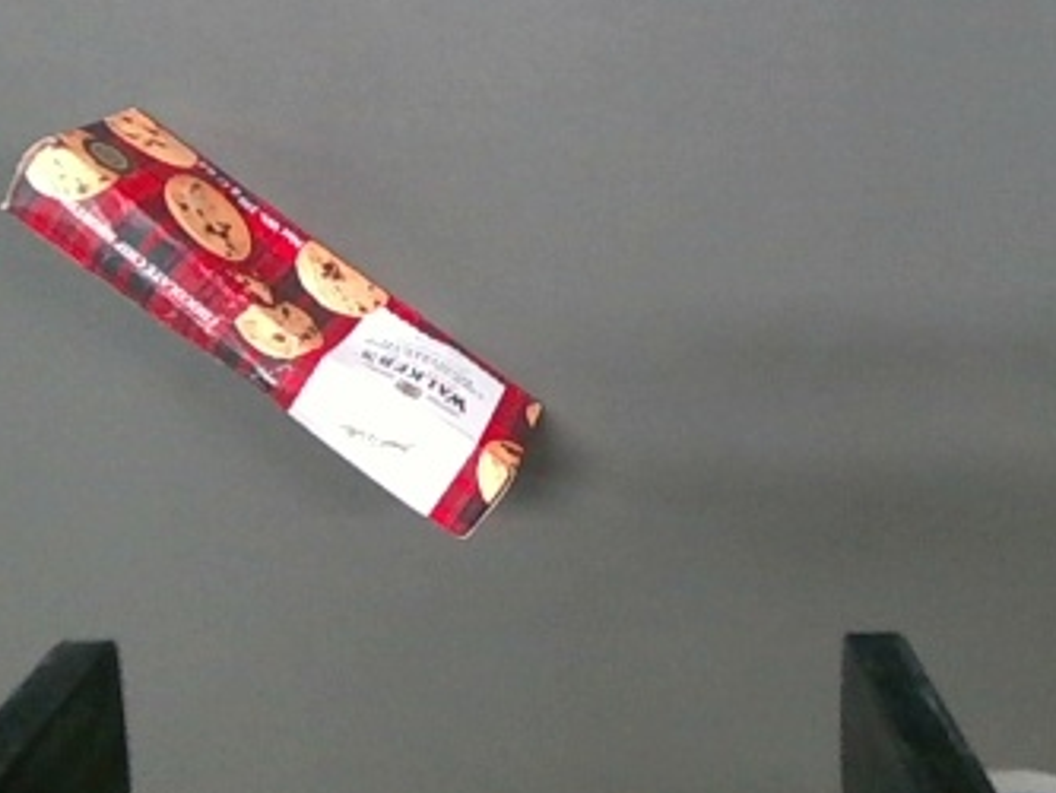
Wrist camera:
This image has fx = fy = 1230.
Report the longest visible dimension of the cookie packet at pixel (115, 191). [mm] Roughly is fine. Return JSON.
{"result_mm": 236}
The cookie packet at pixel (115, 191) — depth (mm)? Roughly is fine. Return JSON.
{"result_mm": 484}
